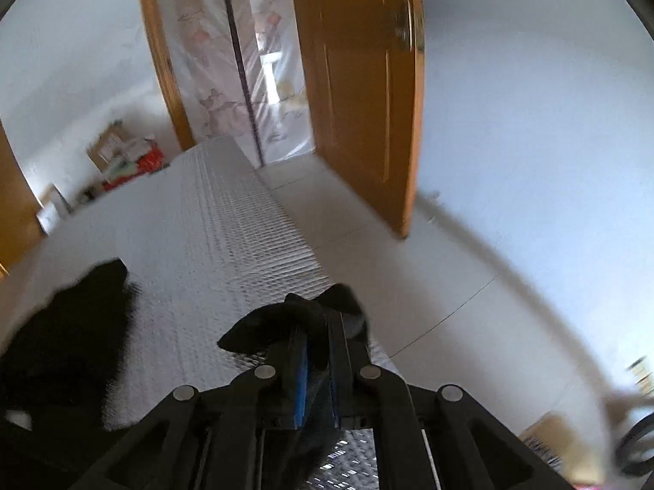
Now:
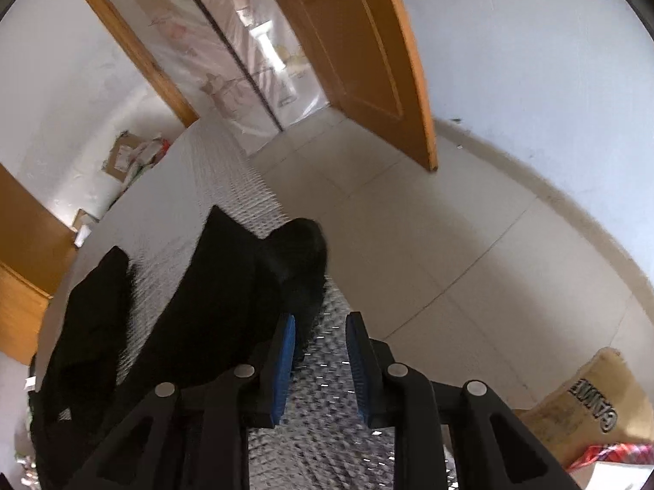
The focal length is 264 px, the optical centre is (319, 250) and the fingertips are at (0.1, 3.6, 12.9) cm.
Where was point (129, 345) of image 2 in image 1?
[124, 373]
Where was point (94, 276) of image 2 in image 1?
[90, 285]
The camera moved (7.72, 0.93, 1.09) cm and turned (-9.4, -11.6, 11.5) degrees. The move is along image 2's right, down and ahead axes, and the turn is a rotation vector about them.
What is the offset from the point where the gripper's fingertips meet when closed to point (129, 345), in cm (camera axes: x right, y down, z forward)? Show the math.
Match in image 1: (124, 373)
Lens distortion: too large to triangulate
Estimated depth ~ 18.5 cm
Right of the camera ~ -17.6 cm
Down from the camera ~ 8.7 cm
Offset = (right, down, depth) - fingertips = (-17.6, 8.7, 18.5) - (0.1, 3.6, 12.9) = (-17.7, 5.1, 5.6) cm
Between the fingers? no
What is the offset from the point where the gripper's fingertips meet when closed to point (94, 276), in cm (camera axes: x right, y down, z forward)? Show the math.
Match in image 1: (90, 285)
Lens distortion: too large to triangulate
Estimated depth ~ 20.3 cm
Right of the camera ~ -24.0 cm
Down from the camera ~ 2.8 cm
Offset = (right, down, depth) - fingertips = (-24.0, 2.8, 20.3) - (0.1, 3.6, 12.9) = (-24.1, -0.8, 7.4) cm
Between the fingers? no
